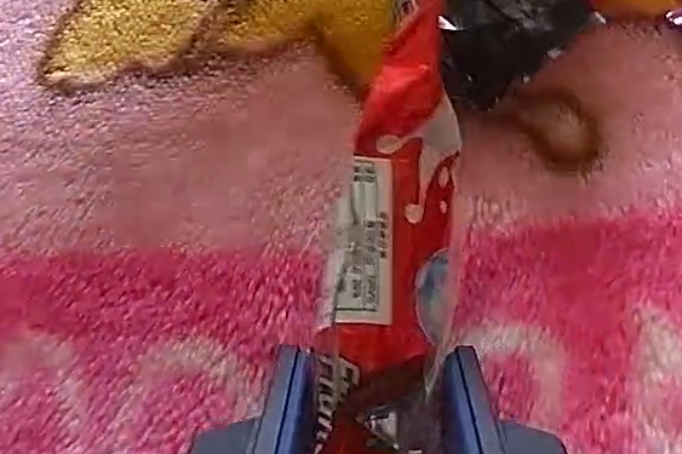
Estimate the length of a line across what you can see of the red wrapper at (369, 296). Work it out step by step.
Real size ≈ 2.0 cm
Opposite edges: (324, 294), (452, 300)
Apparent size = sqrt((452 - 324)^2 + (300 - 294)^2) = 128 px
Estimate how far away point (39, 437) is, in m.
0.118
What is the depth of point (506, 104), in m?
0.165
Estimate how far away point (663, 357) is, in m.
0.125
